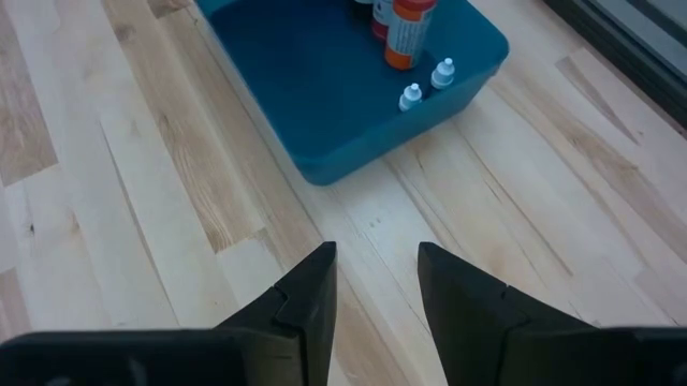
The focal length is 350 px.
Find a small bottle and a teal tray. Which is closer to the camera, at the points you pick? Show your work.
Small bottle: at (413, 23), depth ≈ 28.0 cm
Teal tray: at (306, 53), depth ≈ 34.2 cm
Depths: 28.0 < 34.2
Answer: small bottle
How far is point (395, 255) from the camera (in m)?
0.270
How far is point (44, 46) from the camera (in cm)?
35.0
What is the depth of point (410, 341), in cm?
24.8
